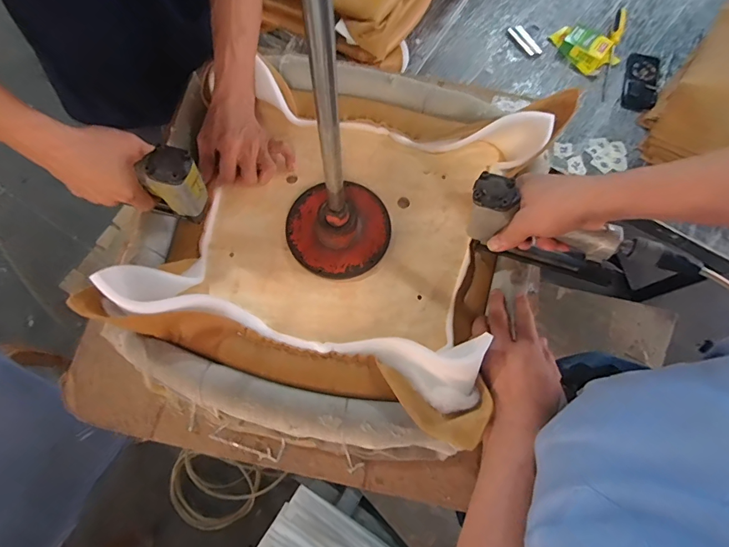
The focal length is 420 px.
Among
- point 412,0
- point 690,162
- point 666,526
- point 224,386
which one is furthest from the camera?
point 412,0

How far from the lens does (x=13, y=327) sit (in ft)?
5.372

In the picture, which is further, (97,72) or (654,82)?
(654,82)

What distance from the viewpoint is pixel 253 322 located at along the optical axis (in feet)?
1.815

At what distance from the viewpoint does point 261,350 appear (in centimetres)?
54.7

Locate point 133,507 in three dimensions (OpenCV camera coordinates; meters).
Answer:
(-0.755, 0.766, 1.377)

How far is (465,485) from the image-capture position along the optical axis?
0.552 meters

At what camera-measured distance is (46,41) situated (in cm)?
55.9

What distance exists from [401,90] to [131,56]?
395mm

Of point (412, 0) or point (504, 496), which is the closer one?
point (504, 496)

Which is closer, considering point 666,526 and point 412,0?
point 666,526

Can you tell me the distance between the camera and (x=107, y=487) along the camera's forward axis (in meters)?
1.321

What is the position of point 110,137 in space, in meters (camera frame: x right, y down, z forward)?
(-0.274, -0.147, 0.453)

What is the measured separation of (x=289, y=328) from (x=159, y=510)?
1281mm

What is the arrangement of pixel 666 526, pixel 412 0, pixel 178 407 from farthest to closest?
pixel 412 0
pixel 178 407
pixel 666 526

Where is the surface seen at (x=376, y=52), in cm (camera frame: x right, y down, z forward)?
(3.0, -53.9, 102.5)

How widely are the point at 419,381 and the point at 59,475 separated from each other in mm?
843

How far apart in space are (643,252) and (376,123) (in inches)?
15.70

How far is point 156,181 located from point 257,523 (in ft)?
4.579

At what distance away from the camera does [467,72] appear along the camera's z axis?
1126mm

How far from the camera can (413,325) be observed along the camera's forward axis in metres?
0.569

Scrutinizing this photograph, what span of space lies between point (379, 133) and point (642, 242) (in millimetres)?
378

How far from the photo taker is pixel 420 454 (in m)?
0.553
